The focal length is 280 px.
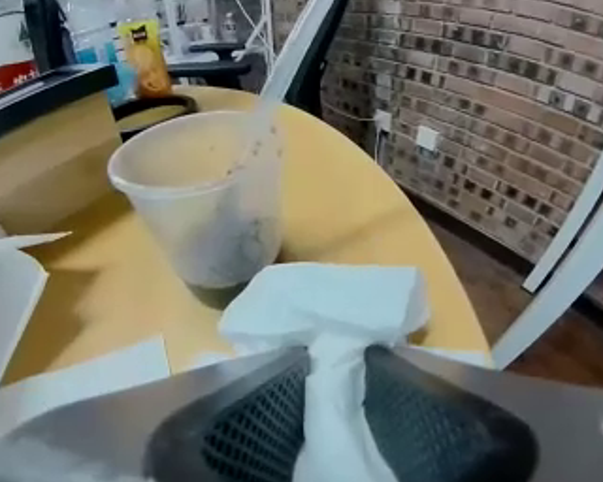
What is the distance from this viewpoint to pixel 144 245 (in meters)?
0.177

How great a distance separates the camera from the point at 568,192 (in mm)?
700

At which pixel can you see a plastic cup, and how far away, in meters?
[200, 209], 0.091 meters

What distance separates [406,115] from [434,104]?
153 millimetres

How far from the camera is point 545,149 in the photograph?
27.72 inches

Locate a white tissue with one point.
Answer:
(323, 307)

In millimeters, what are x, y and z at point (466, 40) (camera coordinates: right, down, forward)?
(556, -673, 730)

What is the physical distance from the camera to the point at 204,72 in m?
0.666

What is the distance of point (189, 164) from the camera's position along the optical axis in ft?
0.432

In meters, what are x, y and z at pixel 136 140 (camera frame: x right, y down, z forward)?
(-0.073, -0.042, 0.111)

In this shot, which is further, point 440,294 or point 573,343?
point 573,343

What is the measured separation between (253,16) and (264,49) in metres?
0.259

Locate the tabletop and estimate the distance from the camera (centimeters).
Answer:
(347, 209), 19.2 centimeters

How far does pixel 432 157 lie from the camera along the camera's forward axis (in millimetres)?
1094

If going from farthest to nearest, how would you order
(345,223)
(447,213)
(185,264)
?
(447,213)
(345,223)
(185,264)

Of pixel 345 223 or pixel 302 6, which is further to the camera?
pixel 302 6

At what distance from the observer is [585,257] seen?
0.323m

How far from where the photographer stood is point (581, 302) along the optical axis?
0.824m

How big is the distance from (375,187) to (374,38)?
3.875 ft

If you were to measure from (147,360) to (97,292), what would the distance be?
0.199ft
